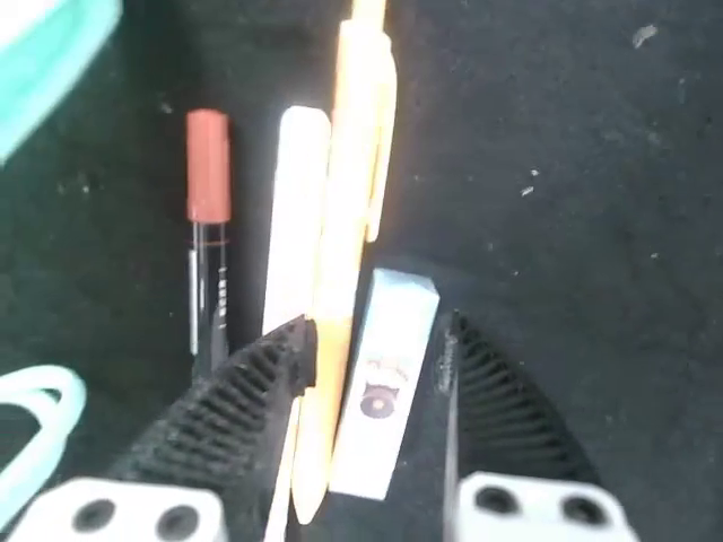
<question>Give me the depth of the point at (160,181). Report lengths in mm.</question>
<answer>Roughly 129 mm.</answer>
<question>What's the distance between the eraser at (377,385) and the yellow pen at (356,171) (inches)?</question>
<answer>I get 2.1 in.</answer>
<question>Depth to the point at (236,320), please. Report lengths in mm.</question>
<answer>Roughly 139 mm.</answer>
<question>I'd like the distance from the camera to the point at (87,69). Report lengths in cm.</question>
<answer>Around 12.1 cm.</answer>
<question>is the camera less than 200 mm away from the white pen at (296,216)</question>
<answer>yes</answer>
